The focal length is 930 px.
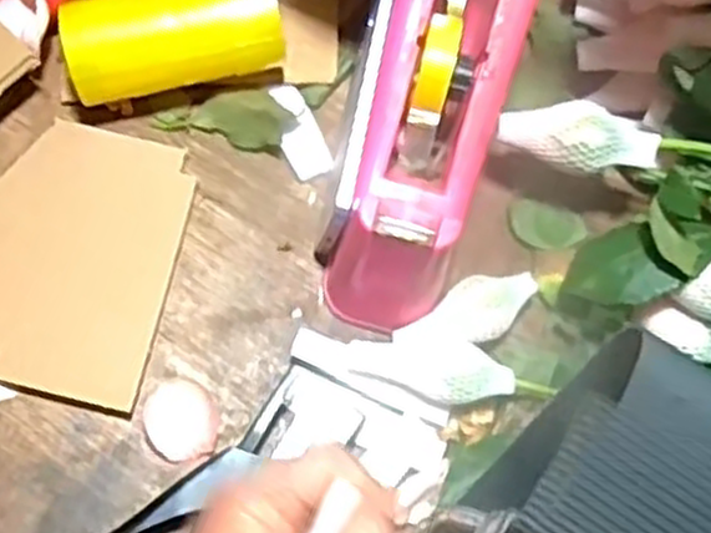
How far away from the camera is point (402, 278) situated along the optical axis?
456mm

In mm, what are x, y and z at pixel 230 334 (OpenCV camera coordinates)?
(-69, 38, 511)

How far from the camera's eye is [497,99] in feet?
1.587

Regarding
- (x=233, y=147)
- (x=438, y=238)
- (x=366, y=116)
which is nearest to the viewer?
(x=438, y=238)

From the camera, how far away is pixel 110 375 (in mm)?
482

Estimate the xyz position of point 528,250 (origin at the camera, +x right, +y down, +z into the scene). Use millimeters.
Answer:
(96, -9, 543)

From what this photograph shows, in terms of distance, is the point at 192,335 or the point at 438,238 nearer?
the point at 438,238

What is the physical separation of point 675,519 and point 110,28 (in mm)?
353

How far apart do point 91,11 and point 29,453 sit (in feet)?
0.790

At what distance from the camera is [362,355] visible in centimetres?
49.5

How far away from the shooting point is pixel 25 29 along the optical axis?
53.4 centimetres

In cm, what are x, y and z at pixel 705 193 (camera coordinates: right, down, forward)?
(17.9, -3.8, 50.7)

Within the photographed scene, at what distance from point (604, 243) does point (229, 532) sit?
0.263 m

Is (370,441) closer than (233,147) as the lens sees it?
Yes

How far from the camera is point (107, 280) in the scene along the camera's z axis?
498 mm

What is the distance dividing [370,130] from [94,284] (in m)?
0.171

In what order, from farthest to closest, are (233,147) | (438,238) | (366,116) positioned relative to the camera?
1. (233,147)
2. (366,116)
3. (438,238)

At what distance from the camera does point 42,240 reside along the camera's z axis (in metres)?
0.506

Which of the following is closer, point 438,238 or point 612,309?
point 438,238

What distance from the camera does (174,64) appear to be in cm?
50.0

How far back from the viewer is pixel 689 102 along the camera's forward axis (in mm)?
487

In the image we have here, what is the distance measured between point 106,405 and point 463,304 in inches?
7.68

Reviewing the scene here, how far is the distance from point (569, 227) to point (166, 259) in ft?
0.736
